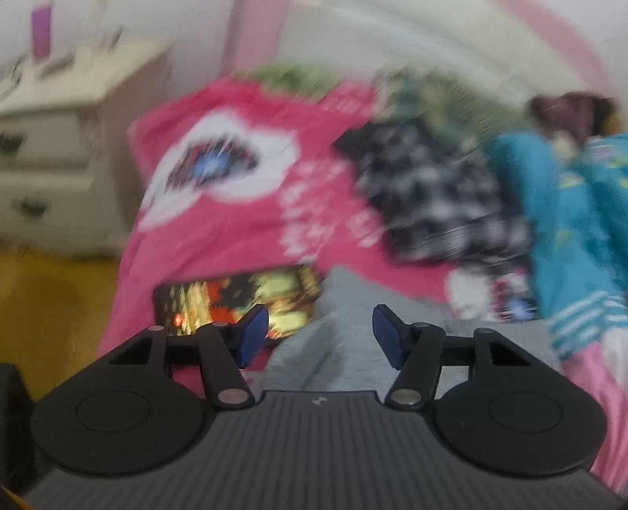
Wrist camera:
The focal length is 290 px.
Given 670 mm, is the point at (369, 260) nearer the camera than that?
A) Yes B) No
A) Yes
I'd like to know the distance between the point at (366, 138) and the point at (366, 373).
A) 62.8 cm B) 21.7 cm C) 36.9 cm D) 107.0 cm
C) 36.9 cm
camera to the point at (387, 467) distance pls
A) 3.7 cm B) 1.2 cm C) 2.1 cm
A) 3.7 cm
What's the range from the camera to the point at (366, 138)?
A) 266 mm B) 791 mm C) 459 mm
C) 459 mm
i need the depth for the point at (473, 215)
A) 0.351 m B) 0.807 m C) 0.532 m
A) 0.351 m
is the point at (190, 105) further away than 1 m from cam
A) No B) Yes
A) No
